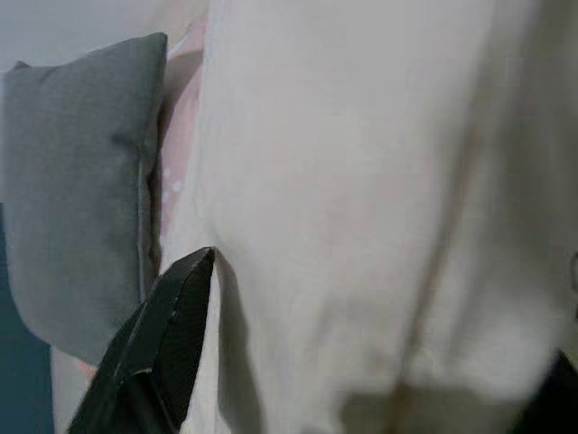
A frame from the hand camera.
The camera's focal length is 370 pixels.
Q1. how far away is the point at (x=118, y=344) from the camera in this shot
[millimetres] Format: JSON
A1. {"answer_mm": 75}

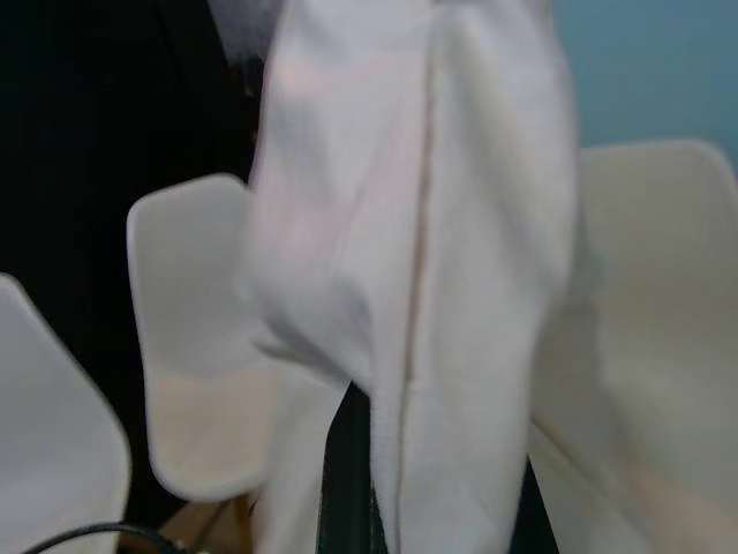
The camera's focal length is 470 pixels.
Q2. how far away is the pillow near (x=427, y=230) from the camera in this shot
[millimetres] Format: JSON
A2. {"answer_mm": 75}

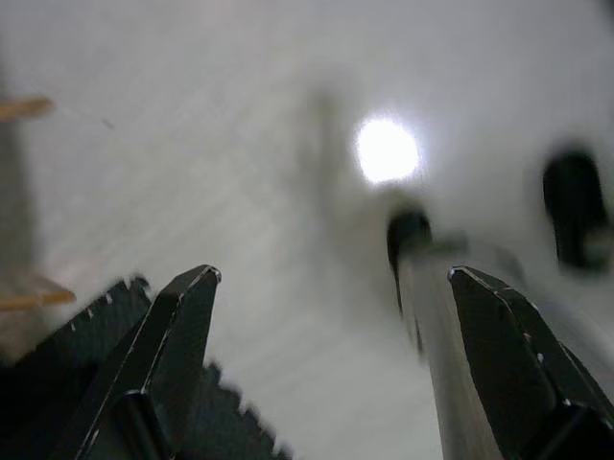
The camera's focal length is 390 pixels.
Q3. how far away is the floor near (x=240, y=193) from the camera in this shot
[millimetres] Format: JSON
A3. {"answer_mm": 645}

